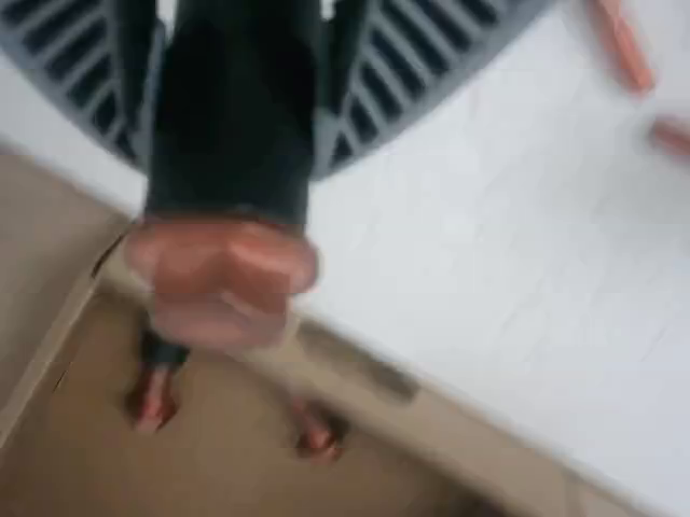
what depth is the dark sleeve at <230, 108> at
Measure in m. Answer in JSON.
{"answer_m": 0.078}
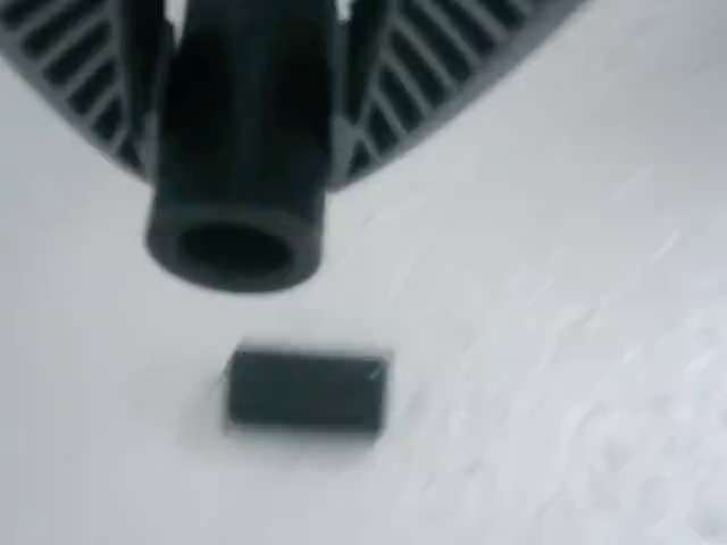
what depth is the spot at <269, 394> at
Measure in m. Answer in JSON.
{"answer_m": 0.250}
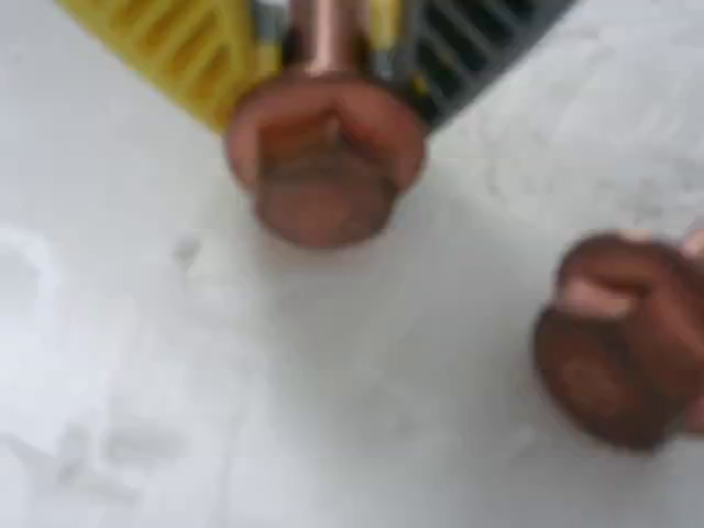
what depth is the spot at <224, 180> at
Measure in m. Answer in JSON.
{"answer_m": 0.114}
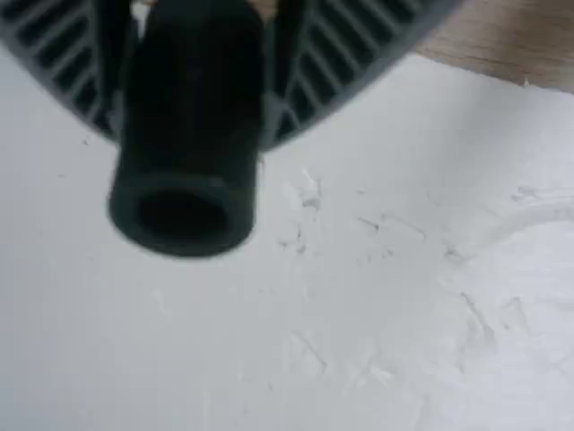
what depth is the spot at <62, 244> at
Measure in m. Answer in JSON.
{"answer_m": 0.220}
